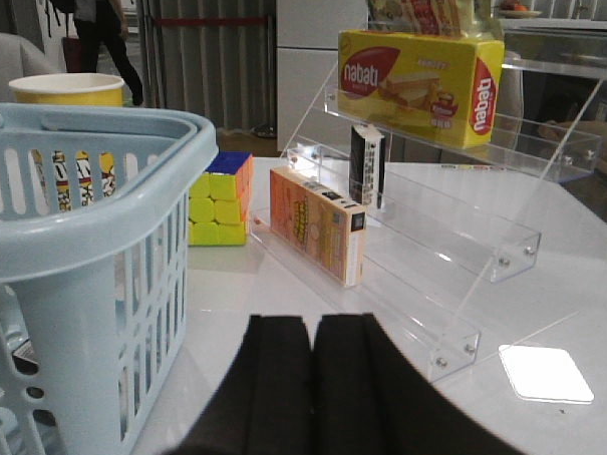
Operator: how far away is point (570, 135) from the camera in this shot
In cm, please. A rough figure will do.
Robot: ~37 centimetres
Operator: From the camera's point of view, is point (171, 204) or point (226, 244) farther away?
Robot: point (226, 244)
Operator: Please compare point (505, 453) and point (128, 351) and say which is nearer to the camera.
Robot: point (505, 453)
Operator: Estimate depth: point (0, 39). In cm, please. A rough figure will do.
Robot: ~154 centimetres
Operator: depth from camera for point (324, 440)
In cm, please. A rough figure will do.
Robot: ~8 centimetres
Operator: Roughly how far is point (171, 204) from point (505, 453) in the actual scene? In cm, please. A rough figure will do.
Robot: ~21 centimetres
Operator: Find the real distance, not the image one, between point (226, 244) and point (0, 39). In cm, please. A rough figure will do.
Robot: ~142 centimetres
